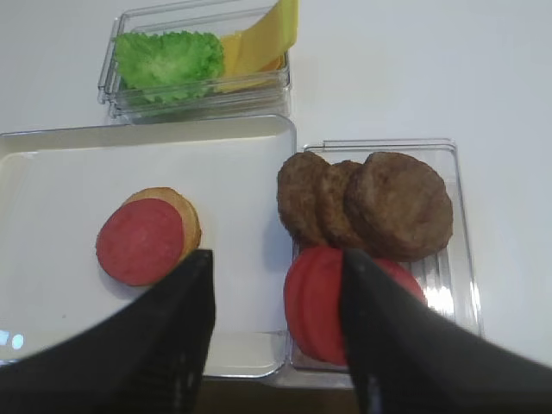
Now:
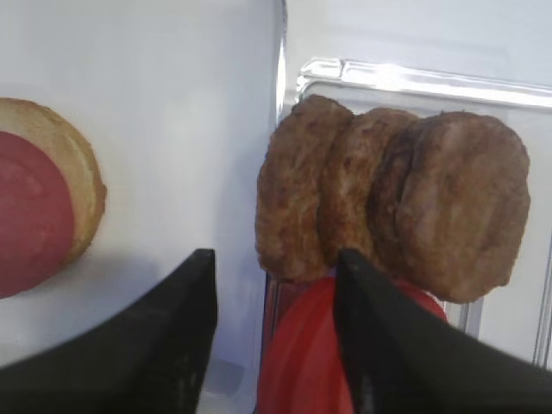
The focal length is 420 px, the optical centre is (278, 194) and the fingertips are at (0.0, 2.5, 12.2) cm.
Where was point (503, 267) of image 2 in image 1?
[439, 236]
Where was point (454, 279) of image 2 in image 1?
[395, 226]
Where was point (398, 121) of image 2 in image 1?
[356, 164]
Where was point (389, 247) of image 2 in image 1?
[357, 219]
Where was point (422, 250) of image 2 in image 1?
[369, 206]
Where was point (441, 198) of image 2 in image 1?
[377, 183]
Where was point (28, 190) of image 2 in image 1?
[162, 224]
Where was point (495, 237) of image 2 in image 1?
[427, 217]
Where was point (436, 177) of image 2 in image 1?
[371, 172]
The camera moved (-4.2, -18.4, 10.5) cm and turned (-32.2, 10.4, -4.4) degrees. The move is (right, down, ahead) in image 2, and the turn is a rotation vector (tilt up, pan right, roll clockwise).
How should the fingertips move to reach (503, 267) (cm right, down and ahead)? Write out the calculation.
Same point in image 1: (439, 236)
Lens distortion: small
With the camera's turn undone = (439, 236) rotated by (32.2, -10.4, 4.4) degrees = (372, -1)
Disparity in y = -1 - 267 = -268 px
Pixels from centre = -1 - 194 = -195 px
Depth = (focal length * move down - pixels from centre * move ahead) / disparity = (420 * (-18.4) - (-195) * 10.5) / (-268) = (-7728 - (-2047.5)) / (-268) = -5680.5 / (-268) = 21.2 cm
Right of the camera ≈ 11.2 cm
Down from the camera ≈ 3.7 cm
From the fingertips = (right, down, depth) - fingertips = (11.2, 3.7, 21.2) - (0.0, 2.5, 12.2) = (11.2, 1.2, 9.0) cm
Between the fingers? no
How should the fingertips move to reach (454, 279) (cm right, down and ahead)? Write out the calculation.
Same point in image 1: (395, 226)
Lens distortion: small
With the camera's turn undone = (395, 226) rotated by (32.2, -10.4, 4.4) degrees = (330, -18)
Disparity in y = -18 - 279 = -297 px
Pixels from centre = -18 - 194 = -212 px
Depth = (focal length * move down - pixels from centre * move ahead) / disparity = (420 * (-18.4) - (-212) * 10.5) / (-297) = (-7728 - (-2226)) / (-297) = -5502 / (-297) = 18.5 cm
Right of the camera = (x - centre x) * depth / focal length = (454 - 278) * 18.5 / 420 = 7.8 cm
Down from the camera = (y - centre y) * depth / focal length = (279 - 194) * 18.5 / 420 = 3.7 cm
From the fingertips = (right, down, depth) - fingertips = (7.8, 3.7, 18.5) - (0.0, 2.5, 12.2) = (7.8, 1.2, 6.3) cm
Between the fingers? no
